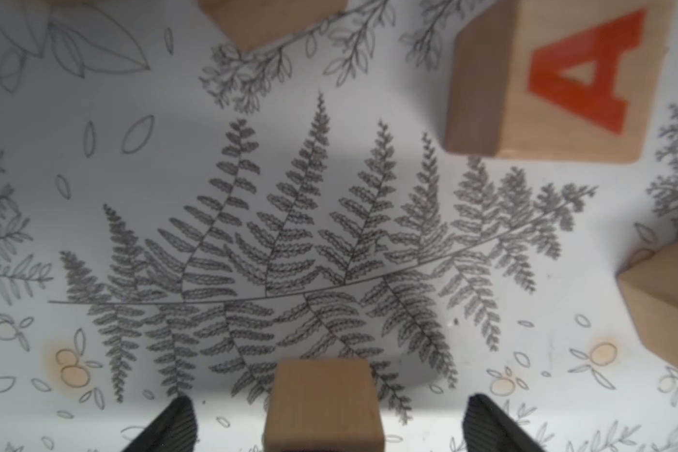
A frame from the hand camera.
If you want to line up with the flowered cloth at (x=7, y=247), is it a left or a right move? Left.
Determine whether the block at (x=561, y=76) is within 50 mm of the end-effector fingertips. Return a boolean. False
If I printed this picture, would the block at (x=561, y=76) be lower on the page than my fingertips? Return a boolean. False.
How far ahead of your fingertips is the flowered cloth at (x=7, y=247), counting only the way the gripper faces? Around 2.1 cm.
